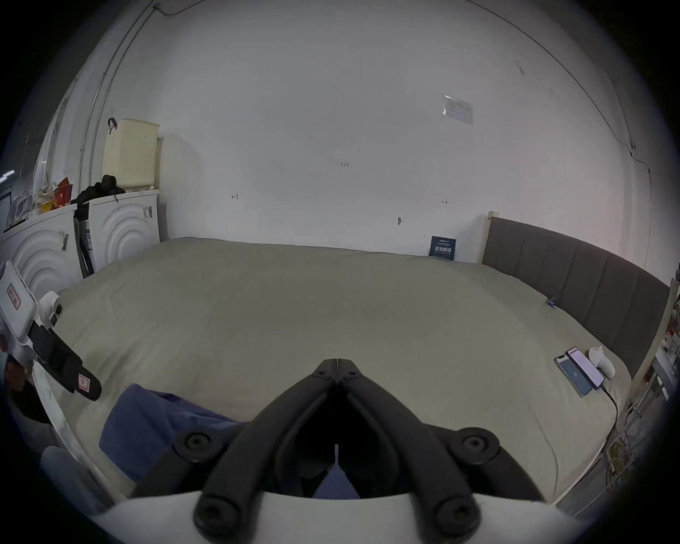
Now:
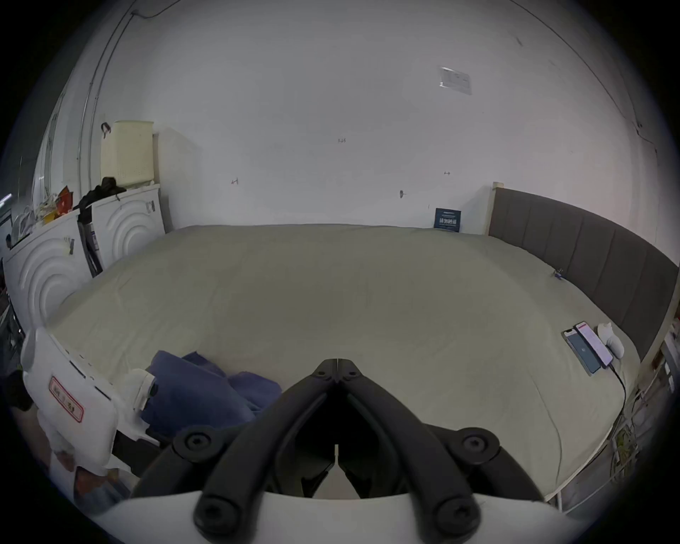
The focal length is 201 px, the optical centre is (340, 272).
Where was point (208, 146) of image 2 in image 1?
[211, 157]
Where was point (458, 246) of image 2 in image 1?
[454, 274]
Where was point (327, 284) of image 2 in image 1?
[329, 312]
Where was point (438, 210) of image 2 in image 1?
[434, 238]
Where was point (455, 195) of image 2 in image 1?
[451, 224]
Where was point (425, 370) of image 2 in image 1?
[429, 399]
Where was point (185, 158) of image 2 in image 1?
[187, 166]
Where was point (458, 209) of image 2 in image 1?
[454, 237]
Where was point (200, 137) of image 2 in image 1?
[205, 147]
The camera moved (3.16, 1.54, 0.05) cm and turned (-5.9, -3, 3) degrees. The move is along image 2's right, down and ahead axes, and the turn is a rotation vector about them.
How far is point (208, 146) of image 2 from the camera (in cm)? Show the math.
Match in image 1: (211, 157)
Lens distortion: too large to triangulate
Estimated depth ≈ 92.0 cm
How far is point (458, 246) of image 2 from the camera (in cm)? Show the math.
Match in image 1: (454, 274)
Lens distortion: too large to triangulate
Estimated depth ≈ 75.3 cm
